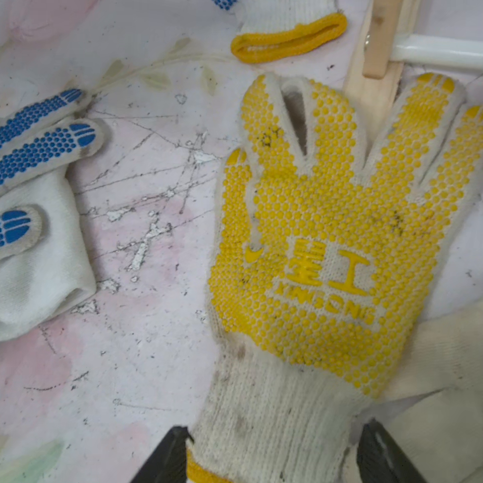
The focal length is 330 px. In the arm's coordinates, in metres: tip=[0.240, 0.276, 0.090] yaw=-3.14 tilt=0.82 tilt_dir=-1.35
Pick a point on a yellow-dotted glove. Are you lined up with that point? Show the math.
Yellow-dotted glove: pixel (319, 251)
Going straight down, the gripper lands at: (303, 418)
Gap right in the image: about 0.012 m
Gap up in the image: about 0.069 m
Image right, in the arm's axes = (cos(yaw), sin(yaw)) = (cos(-3.14), sin(-3.14)) = (-1.000, -0.002)
Image up, in the arm's axes = (-sin(yaw), cos(yaw)) = (0.002, -1.000)
Move = gap right * image right + gap up * image up = 0.012 * (-1.000, -0.002) + 0.069 * (0.002, -1.000) = (-0.012, -0.069) m
Goal = tip + move = (0.240, 0.276) + (-0.012, -0.069) = (0.228, 0.207) m
Length of the move = sqrt((-0.012)^2 + (-0.069)^2) = 0.070 m
Lined up (within 0.02 m)? 0.070 >= 0.02, so no
